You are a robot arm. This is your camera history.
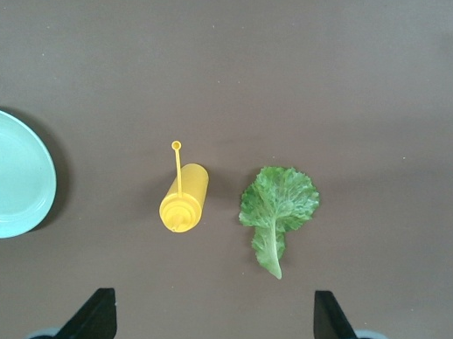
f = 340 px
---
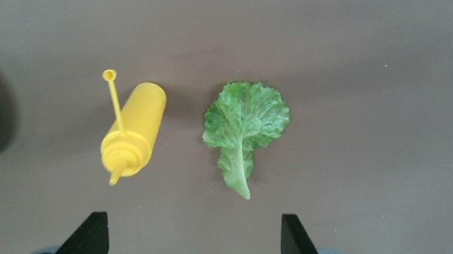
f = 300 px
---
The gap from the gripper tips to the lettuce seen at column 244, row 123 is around 25.2 centimetres.
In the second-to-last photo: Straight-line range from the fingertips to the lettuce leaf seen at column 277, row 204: 35.4 centimetres.
